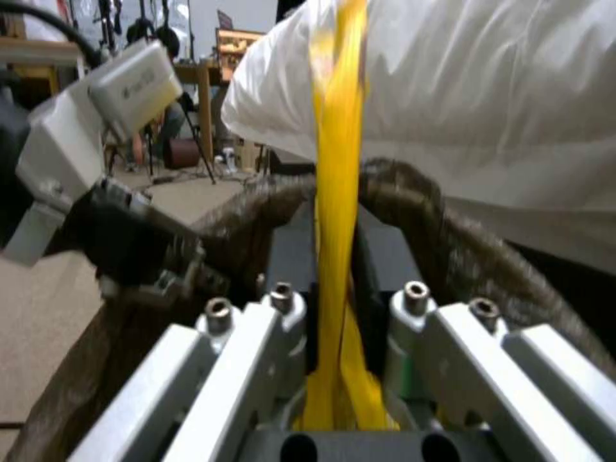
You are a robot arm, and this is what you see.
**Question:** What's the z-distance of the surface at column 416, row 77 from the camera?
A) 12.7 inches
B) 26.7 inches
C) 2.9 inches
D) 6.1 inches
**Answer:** A

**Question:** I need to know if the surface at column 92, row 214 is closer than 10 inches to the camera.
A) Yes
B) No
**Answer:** A

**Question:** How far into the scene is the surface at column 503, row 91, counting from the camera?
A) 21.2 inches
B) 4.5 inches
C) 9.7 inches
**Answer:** C

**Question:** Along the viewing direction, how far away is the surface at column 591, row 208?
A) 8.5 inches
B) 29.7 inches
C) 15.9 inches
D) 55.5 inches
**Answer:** A

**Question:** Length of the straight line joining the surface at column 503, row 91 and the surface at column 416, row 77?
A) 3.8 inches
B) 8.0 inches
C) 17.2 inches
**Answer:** A

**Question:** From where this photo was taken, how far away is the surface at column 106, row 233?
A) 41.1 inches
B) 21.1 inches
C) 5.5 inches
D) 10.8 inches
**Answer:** C

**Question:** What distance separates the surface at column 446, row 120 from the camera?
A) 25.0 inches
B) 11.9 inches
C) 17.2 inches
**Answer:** B

